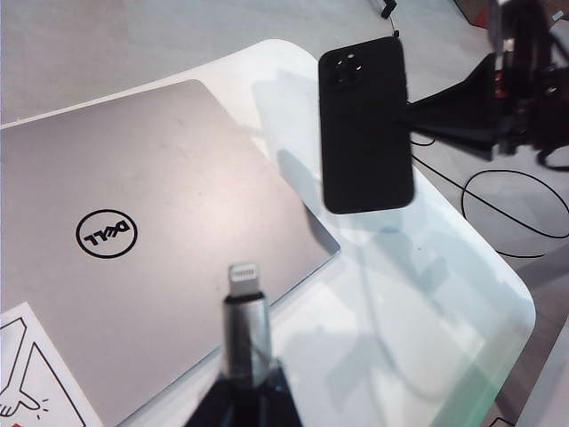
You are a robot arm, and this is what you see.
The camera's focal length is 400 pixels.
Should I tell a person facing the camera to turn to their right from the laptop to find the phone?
no
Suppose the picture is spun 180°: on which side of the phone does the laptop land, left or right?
right
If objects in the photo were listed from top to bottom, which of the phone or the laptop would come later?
the laptop
